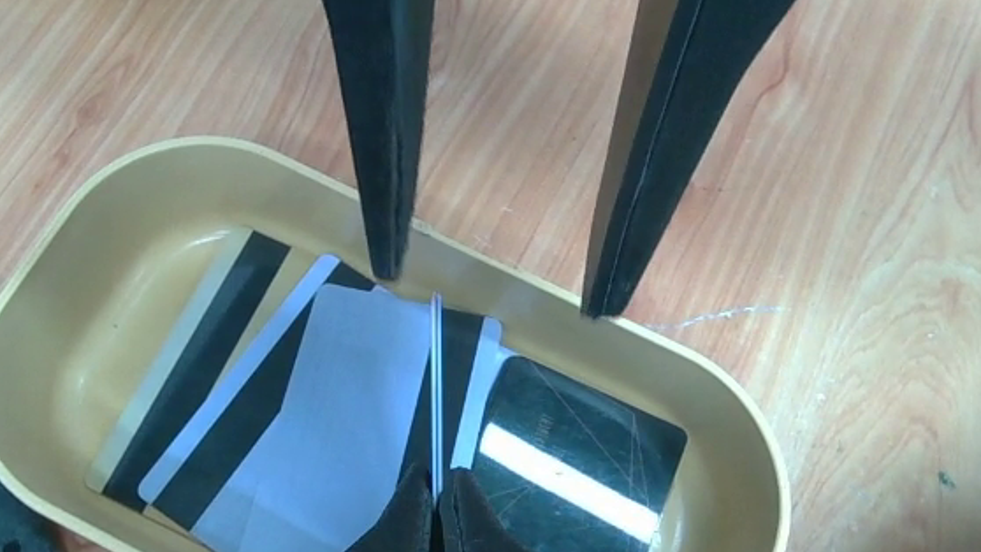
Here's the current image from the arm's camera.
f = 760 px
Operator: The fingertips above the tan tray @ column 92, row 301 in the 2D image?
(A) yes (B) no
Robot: (B)
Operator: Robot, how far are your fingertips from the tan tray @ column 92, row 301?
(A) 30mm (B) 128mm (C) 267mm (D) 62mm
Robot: (B)
